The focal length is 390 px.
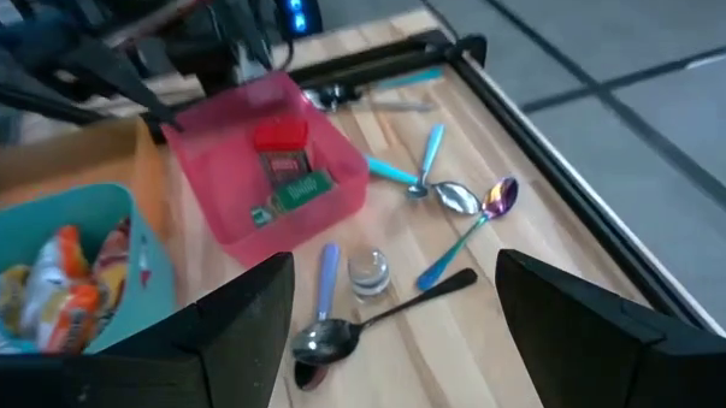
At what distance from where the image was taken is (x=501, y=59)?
207.7cm

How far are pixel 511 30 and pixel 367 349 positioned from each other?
2336 mm

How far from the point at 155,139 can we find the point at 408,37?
44.4 cm

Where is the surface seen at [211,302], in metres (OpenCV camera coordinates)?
(-0.029, 0.019, 0.075)

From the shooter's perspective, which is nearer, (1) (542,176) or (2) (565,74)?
(1) (542,176)

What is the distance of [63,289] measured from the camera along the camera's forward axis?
35.0cm

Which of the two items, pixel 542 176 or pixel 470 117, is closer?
pixel 542 176

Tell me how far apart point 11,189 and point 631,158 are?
190.5 centimetres

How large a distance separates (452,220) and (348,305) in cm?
15.7

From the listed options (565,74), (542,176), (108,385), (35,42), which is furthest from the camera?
(565,74)

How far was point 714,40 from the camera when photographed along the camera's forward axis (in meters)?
1.99

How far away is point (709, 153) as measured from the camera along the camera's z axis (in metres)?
1.56

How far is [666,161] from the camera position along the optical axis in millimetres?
1552

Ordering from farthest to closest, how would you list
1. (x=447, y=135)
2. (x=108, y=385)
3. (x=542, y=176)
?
1. (x=447, y=135)
2. (x=542, y=176)
3. (x=108, y=385)

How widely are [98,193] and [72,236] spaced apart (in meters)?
0.05

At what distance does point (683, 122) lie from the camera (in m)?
1.67

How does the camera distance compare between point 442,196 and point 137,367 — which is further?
point 442,196

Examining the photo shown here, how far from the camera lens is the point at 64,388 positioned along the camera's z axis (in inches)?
1.45

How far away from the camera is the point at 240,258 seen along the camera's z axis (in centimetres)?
41.8

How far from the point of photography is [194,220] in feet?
1.66

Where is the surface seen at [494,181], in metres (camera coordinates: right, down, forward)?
(0.165, -0.029, 0.492)

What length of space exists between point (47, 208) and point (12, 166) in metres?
0.21

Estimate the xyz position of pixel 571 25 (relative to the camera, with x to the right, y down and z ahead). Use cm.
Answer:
(118.9, -101.6, 220.6)
